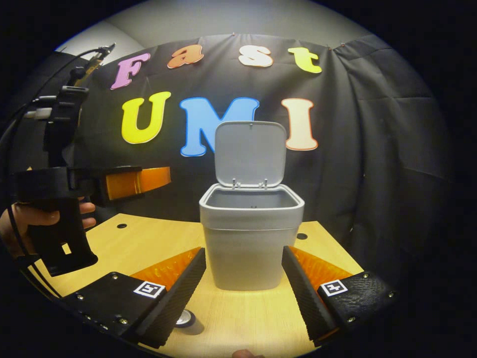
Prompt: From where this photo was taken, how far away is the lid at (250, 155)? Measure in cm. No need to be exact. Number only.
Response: 43

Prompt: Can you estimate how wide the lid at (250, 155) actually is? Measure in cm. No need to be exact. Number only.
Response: 19

